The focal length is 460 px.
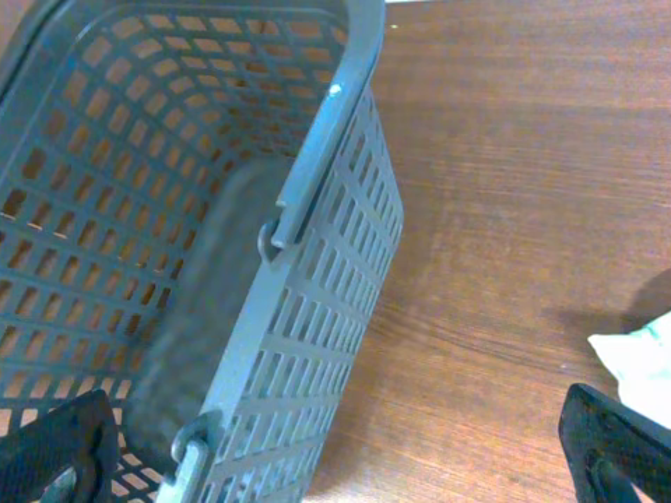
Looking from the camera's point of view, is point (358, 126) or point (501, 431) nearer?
point (358, 126)

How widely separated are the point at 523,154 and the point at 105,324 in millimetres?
462

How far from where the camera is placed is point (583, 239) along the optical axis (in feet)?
1.38

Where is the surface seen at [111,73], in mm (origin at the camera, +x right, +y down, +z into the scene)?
(-190, -151, 386)

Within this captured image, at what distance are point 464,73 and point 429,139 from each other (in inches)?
3.59

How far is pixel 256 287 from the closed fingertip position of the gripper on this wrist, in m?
0.12

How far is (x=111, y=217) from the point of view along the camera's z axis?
42.5cm

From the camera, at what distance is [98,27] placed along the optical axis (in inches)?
13.76

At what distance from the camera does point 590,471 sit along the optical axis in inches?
3.27

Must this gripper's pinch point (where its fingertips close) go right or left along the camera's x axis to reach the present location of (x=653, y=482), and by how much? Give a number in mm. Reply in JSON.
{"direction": "right", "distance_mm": 48}

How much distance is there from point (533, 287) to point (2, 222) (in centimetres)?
44.1

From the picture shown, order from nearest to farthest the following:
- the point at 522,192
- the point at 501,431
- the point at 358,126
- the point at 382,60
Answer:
the point at 358,126
the point at 501,431
the point at 522,192
the point at 382,60

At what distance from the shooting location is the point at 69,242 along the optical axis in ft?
1.28

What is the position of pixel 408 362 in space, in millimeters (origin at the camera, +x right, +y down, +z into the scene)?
(72, 109, 446)

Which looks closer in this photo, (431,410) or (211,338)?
(431,410)

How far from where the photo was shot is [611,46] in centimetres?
46.9

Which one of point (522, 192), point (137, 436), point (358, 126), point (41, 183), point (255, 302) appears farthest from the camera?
point (137, 436)

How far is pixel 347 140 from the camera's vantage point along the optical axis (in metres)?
0.25

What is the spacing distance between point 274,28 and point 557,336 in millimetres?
353

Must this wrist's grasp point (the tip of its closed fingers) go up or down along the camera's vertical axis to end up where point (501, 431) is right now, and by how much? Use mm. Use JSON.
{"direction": "down", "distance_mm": 125}

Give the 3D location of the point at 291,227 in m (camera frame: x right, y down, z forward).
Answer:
(-0.020, -0.011, 0.204)

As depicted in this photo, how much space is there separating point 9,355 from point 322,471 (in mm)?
293

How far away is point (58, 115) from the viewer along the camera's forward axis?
1.186ft

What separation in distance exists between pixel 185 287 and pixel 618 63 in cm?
53.2

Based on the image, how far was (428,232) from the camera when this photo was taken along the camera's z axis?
0.48 metres

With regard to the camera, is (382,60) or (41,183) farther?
(382,60)

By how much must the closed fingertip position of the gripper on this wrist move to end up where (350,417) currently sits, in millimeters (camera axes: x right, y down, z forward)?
(14, 131, 355)
